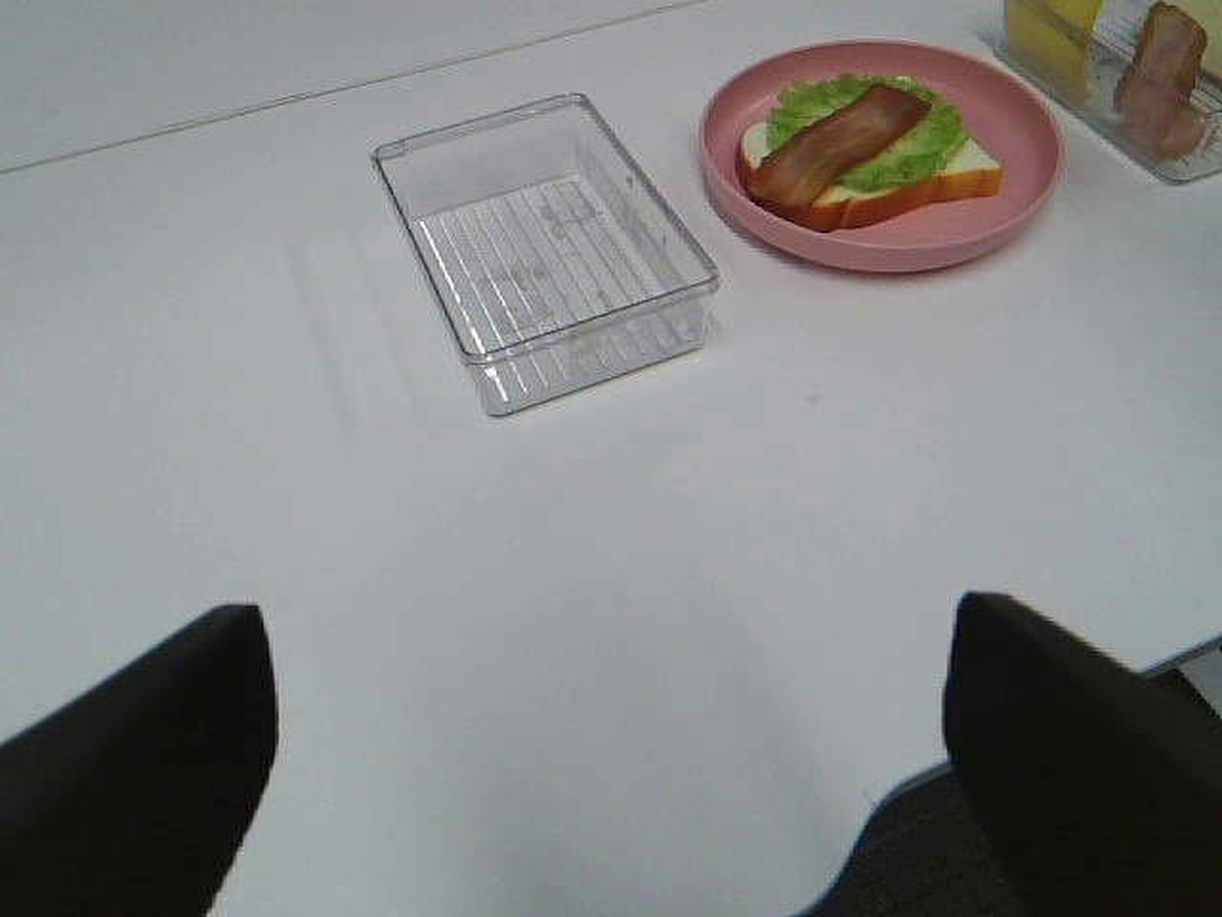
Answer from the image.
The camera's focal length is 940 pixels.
1. is the sandwich at pixel (854, 151) over 5.8 centimetres wide
Write 1 for yes and 0 for no.
1
